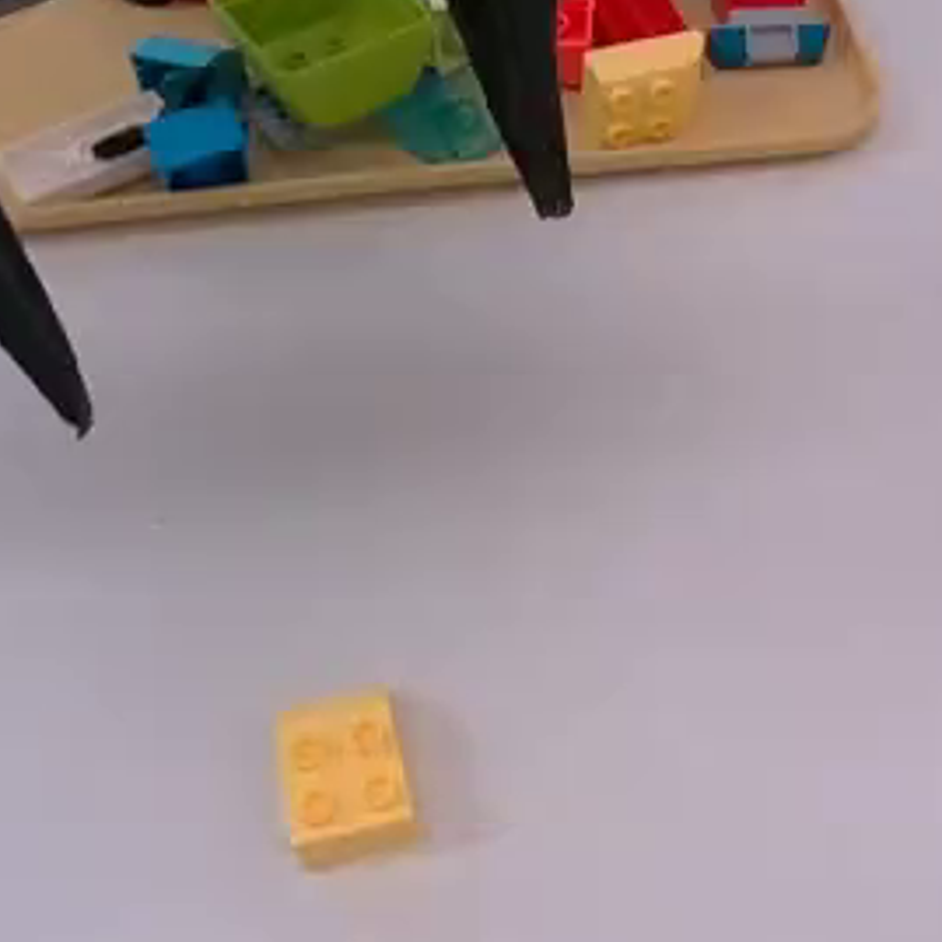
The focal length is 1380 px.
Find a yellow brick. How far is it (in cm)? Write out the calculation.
Location: (646, 82)
Endpoints: (587, 104), (703, 79)
Size in pixels = √((703 - 587)² + (104 - 79)²) = 119 px
Real size ≈ 4.6 cm
Depth = focal length · real size / size in pixels = 1380 · 4.6 / 119 = 53.3 cm
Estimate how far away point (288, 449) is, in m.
0.445
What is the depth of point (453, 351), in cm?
47.1
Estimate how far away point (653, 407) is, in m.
0.458
